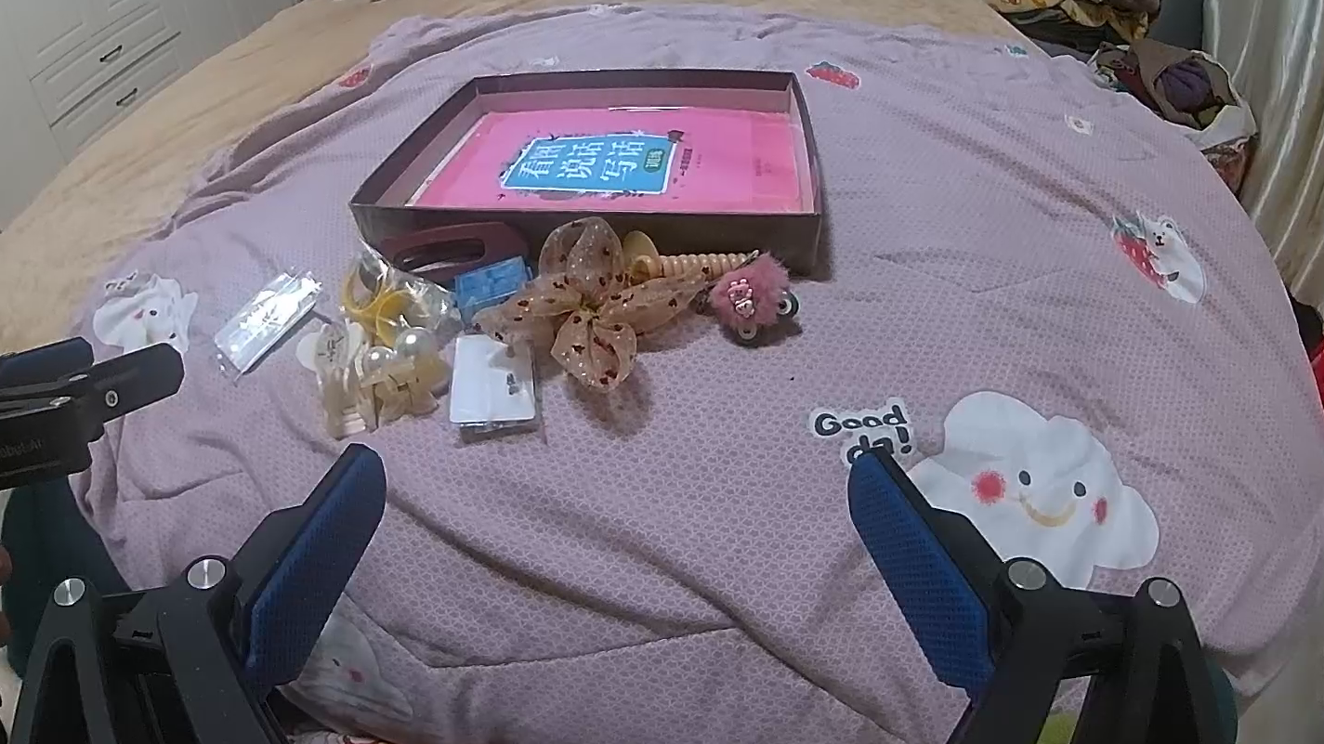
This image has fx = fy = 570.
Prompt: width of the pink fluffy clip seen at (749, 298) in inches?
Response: About 1.6 inches.

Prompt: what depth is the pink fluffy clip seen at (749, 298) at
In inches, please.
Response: About 10.8 inches.

